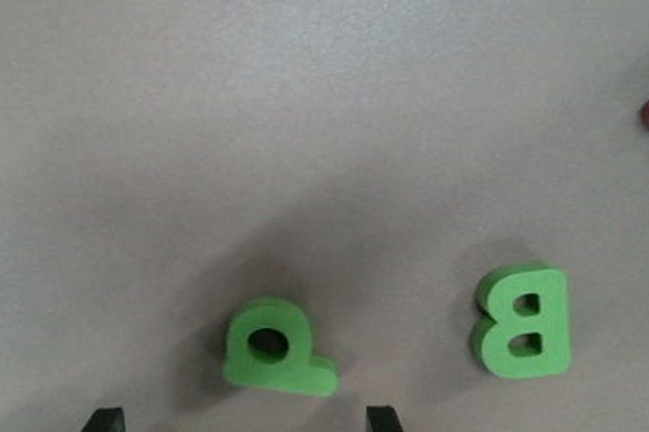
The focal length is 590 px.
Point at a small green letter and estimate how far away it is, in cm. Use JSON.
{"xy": [519, 341], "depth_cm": 16.9}
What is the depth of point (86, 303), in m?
0.168
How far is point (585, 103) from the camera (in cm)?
15.9
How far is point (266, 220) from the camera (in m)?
0.164
